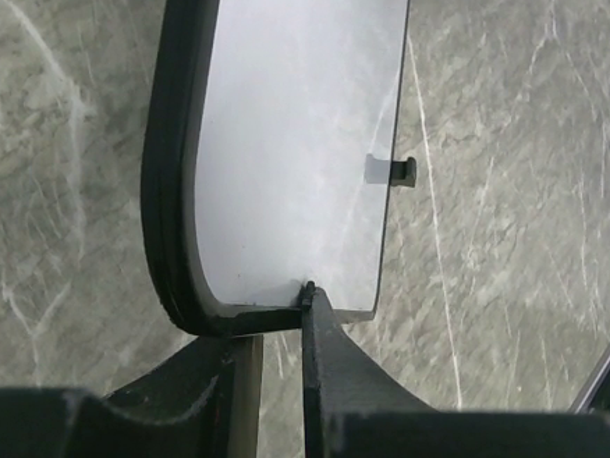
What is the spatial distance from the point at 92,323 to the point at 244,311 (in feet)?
0.575

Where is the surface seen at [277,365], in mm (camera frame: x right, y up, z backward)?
(-17, -83, -332)

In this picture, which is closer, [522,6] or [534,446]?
[534,446]

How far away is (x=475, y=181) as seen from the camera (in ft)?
1.484

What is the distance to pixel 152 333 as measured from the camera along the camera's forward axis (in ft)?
0.941

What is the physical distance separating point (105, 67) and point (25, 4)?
0.143ft

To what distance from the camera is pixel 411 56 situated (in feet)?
1.346

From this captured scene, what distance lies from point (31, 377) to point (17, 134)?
113mm

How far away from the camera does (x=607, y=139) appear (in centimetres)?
59.5

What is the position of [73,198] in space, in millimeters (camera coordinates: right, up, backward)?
(-113, 15, -265)

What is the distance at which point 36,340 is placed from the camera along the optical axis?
0.254 m

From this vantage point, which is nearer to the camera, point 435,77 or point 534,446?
point 534,446

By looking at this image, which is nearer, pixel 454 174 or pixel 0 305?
pixel 0 305

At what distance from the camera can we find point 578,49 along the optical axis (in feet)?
1.847

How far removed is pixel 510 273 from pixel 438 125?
152mm

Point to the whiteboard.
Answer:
[294,105]

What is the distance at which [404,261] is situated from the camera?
1.311ft

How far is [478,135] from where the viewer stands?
0.457m
